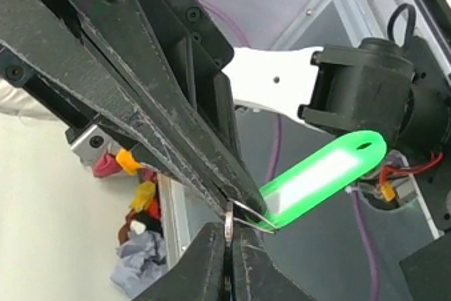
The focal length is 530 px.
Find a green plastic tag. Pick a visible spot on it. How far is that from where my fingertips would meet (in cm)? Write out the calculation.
Where the fingertips would meet: pixel (227, 234), depth: about 14.9 cm
Green plastic tag: pixel (354, 153), depth: about 15.3 cm
Ahead = object depth - fingertip depth = 15.3 - 14.9 = 0.4 cm
Right of the fingertips: about 3.7 cm
Down from the fingertips: about -2.3 cm
Distance = sqrt(ahead^2 + right^2 + down^2) = sqrt(0.4^2 + 3.7^2 + (-2.3)^2) = 4.4 cm
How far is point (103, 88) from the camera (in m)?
0.160
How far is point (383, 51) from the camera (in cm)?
41.4
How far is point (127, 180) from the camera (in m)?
2.900
